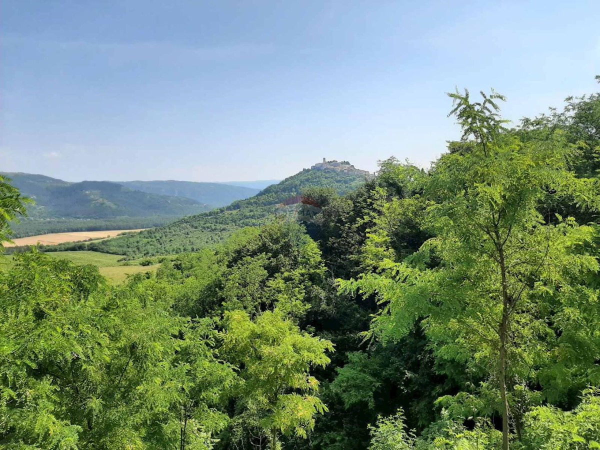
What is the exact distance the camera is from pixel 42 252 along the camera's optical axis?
6840 mm

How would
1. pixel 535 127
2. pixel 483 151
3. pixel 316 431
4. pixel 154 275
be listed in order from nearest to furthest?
1. pixel 483 151
2. pixel 316 431
3. pixel 535 127
4. pixel 154 275

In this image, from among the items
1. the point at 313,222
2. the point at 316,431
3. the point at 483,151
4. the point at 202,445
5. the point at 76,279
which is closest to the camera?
the point at 483,151

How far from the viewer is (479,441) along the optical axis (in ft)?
17.0

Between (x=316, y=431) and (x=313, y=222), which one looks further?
(x=313, y=222)

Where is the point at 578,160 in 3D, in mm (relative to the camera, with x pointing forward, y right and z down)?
(14594, 12365, -2855)

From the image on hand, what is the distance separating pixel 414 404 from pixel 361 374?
2843 millimetres

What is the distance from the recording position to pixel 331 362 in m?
19.9

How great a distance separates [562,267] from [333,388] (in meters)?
13.2

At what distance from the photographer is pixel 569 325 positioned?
17.9 ft

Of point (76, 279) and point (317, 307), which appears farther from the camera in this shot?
point (317, 307)

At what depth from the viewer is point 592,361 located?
5.57 meters

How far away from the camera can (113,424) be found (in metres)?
6.05

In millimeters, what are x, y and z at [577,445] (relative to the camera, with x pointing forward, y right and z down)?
(3816, 3228, 2565)

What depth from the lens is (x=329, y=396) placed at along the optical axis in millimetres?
16578

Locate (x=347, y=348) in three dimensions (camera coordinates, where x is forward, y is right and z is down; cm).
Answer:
(2052, 295, 773)

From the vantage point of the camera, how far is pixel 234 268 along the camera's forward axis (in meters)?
28.4

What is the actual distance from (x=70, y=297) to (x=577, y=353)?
887 cm

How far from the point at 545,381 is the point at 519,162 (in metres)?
4.86

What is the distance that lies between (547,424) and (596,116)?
22.5 m

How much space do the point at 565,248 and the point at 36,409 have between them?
25.0ft

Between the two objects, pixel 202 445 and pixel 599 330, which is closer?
pixel 599 330

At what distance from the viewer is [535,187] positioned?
385 centimetres
